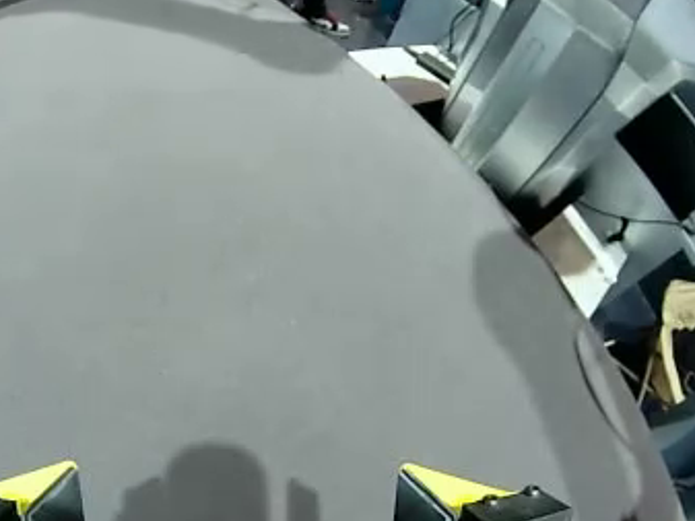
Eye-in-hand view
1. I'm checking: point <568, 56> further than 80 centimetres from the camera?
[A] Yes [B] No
[B] No
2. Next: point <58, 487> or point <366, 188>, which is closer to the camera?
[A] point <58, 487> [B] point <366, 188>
[A] point <58, 487>
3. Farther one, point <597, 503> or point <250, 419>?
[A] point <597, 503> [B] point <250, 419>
[A] point <597, 503>
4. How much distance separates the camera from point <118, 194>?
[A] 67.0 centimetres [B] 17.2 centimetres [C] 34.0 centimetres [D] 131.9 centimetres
[C] 34.0 centimetres
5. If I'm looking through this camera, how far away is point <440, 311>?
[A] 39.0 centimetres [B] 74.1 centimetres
[A] 39.0 centimetres
